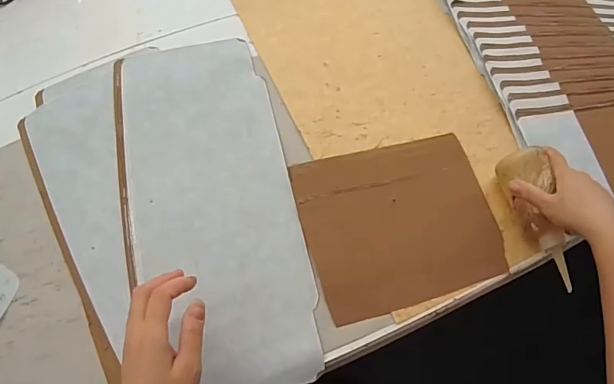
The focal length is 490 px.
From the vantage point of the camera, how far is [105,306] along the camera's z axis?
0.444m

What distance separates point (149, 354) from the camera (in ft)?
1.098

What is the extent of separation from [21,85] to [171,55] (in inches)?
8.19

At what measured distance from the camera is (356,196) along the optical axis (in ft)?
1.699

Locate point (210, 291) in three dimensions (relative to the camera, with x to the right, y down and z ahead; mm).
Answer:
(-93, 96, 457)

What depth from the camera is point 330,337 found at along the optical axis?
45.1 cm

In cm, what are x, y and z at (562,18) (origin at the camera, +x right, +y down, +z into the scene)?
(41.3, -29.2, 67.9)

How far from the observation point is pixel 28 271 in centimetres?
45.4

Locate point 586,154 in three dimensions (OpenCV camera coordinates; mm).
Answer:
(369, -57, 569)

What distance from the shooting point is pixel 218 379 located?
41.9cm

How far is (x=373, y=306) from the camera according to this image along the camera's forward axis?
46.6cm

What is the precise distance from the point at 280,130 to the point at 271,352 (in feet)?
0.806

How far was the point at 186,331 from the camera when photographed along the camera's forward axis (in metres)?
0.358

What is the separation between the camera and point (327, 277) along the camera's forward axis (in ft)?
1.566

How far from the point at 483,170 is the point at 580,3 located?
0.441m

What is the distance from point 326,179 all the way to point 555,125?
32.6 centimetres
